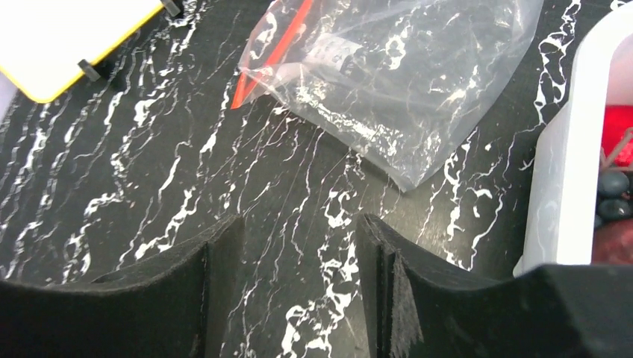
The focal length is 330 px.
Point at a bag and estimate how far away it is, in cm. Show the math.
Location: (390, 68)
Edge pixels: (234, 95), (498, 95)
Apparent span = 498 - 234 = 264 px
Physical span ≈ 27.7 cm
Depth = focal length · physical span / apparent span = 330 · 27.7 / 264 = 34.6 cm
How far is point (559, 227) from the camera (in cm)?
17.5
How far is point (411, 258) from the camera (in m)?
0.09
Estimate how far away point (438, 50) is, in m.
0.36
